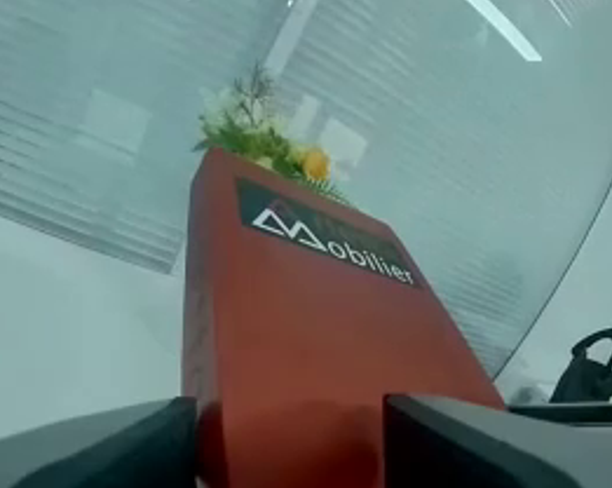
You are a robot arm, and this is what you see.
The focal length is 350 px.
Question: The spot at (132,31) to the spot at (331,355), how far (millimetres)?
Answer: 561 mm.

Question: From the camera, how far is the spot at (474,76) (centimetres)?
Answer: 65.5 cm.

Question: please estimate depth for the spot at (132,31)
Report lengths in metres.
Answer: 0.449 m.

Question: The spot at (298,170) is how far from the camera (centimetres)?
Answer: 39.3 cm.

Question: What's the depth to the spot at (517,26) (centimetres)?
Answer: 63.9 cm.

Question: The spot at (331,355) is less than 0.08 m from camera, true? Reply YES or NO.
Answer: NO.

